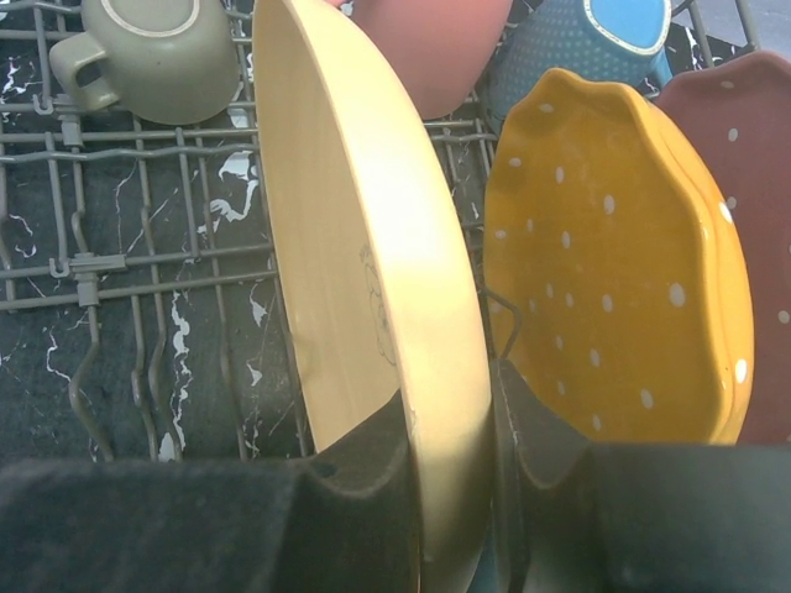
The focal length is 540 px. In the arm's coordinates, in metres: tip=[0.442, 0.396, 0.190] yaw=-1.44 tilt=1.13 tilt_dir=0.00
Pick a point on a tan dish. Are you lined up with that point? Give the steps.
Tan dish: pixel (418, 345)
Where the gripper would land if it went straight down: (384, 401)
Error right in the image: about -0.024 m, after correcting for the viewing angle (in raw pixels, the point is right of the landing spot)
Error up in the image: about -0.002 m
Image right, in the arm's axes = (cos(yaw), sin(yaw)) = (cos(-1.44), sin(-1.44)) = (0.130, -0.991)
Image up, in the arm's axes = (-sin(yaw), cos(yaw)) = (0.991, 0.130)
Move = error right * image right + error up * image up = -0.024 * (0.130, -0.991) + (-0.002) * (0.991, 0.130) = (-0.005, 0.024) m
New position = tip + move = (0.442, 0.396) + (-0.005, 0.024) = (0.437, 0.420) m
Distance to move = sqrt((-0.005)^2 + 0.024^2) = 0.025 m
Lined up (within 0.02 m)? 0.025 >= 0.02, so no
